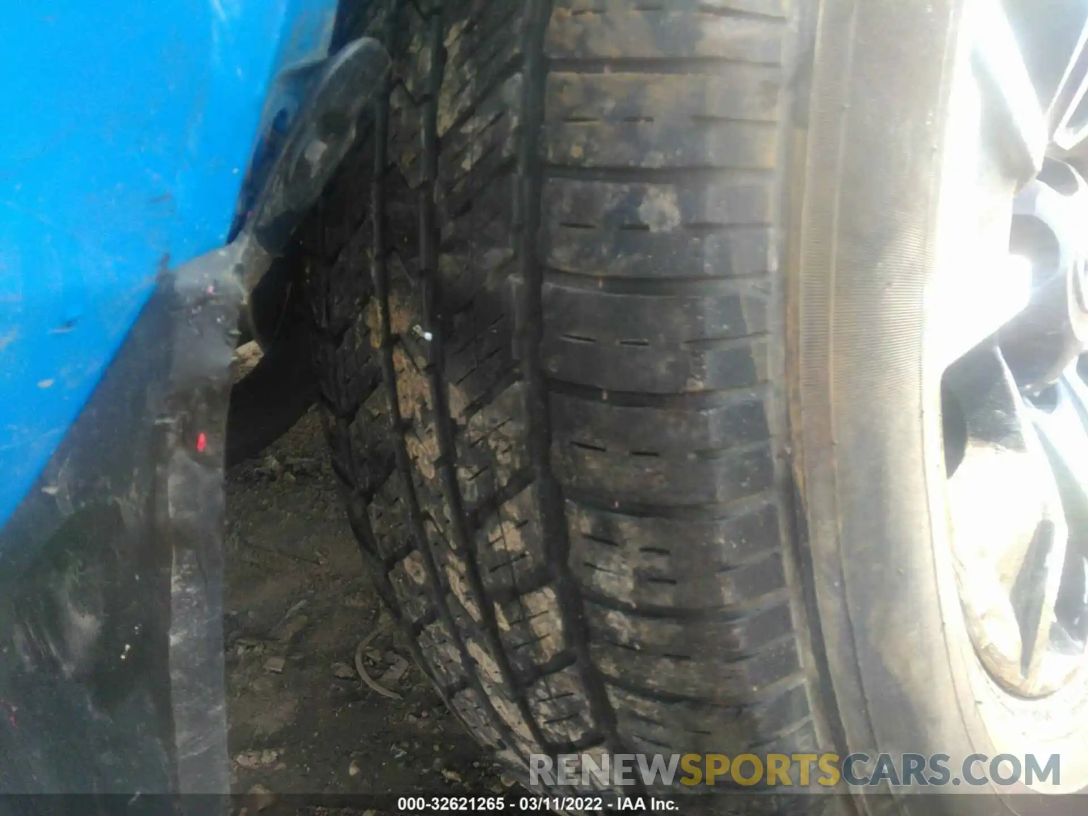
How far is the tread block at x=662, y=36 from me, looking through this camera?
That's 25.8 centimeters.
